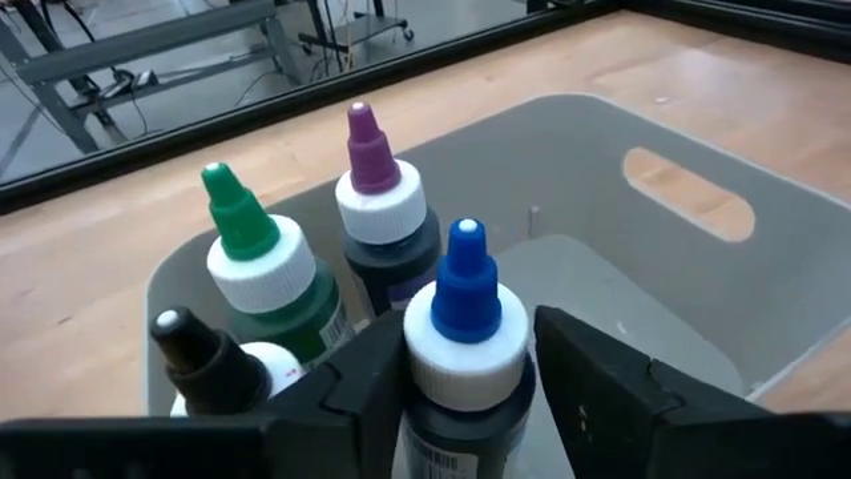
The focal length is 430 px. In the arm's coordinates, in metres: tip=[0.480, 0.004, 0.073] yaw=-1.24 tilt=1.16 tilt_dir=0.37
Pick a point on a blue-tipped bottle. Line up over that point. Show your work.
Blue-tipped bottle: at (468, 330)
Spot straight below the gripper: (471, 449)
Gap right in the picture: about -0.001 m
Gap up in the picture: about -0.015 m, ignoring height (the point only appears above the landing spot because of the viewpoint)
Picture right, in the arm's axes = (cos(yaw), sin(yaw)) = (cos(-1.24), sin(-1.24)) = (0.325, -0.946)
Picture up, in the arm's axes = (-sin(yaw), cos(yaw)) = (0.946, 0.325)
Move = gap right * picture right + gap up * picture up = -0.001 * (0.325, -0.946) + (-0.015) * (0.946, 0.325) = (-0.015, -0.004) m
New position = tip + move = (0.480, 0.004) + (-0.015, -0.004) = (0.465, 0.000) m
Distance to move = sqrt((-0.015)^2 + (-0.004)^2) = 0.016 m
Lined up already (within 0.02 m)? 0.016 < 0.02, so yes
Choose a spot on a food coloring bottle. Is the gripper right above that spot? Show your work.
Food coloring bottle: at (391, 238)
Spot straight below the gripper: (471, 449)
Gap right in the picture: about -0.022 m
Gap up in the picture: about 0.033 m
Picture right, in the arm's axes = (cos(yaw), sin(yaw)) = (cos(-1.24), sin(-1.24)) = (0.325, -0.946)
Picture up, in the arm's axes = (-sin(yaw), cos(yaw)) = (0.946, 0.325)
Move = gap right * picture right + gap up * picture up = -0.022 * (0.325, -0.946) + 0.033 * (0.946, 0.325) = (0.024, 0.032) m
New position = tip + move = (0.480, 0.004) + (0.024, 0.032) = (0.504, 0.036) m
Distance to move = sqrt(0.024^2 + 0.032^2) = 0.040 m
Lined up (within 0.02 m)? 0.040 >= 0.02, so no
